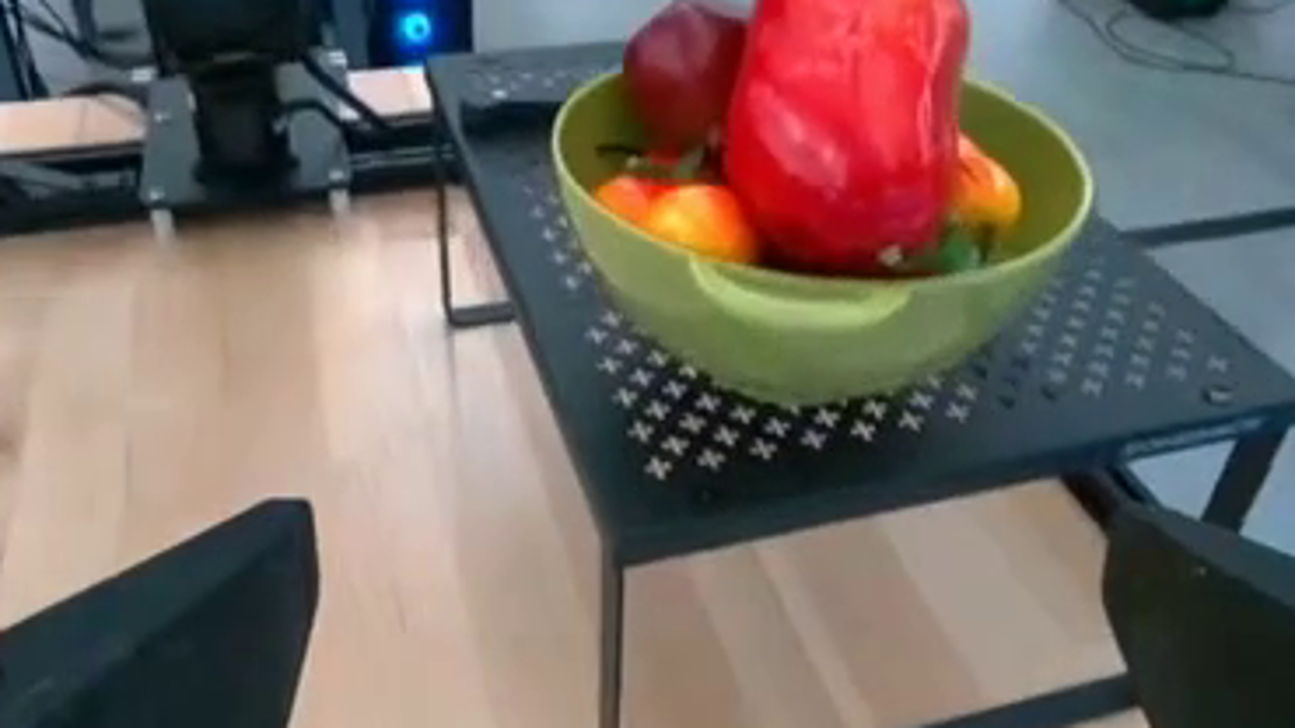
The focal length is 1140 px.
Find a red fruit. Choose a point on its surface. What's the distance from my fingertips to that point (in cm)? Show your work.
Where the fingertips would meet: pixel (728, 557), depth ≈ 10.9 cm
Red fruit: pixel (852, 71), depth ≈ 26.9 cm
Forward = object depth − fingertip depth = 26.9 − 10.9 = 16.0 cm
Right of the fingertips ≈ 4.5 cm
Down from the fingertips ≈ -8.8 cm
Total distance = √(forward² + right² + down²) = √(16.0² + 4.5² + (-8.8)²) = 18.8 cm
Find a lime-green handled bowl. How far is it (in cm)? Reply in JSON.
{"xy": [806, 337], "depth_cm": 27.0}
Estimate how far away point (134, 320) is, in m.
0.621
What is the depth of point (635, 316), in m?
0.320
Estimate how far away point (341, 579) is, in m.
0.483
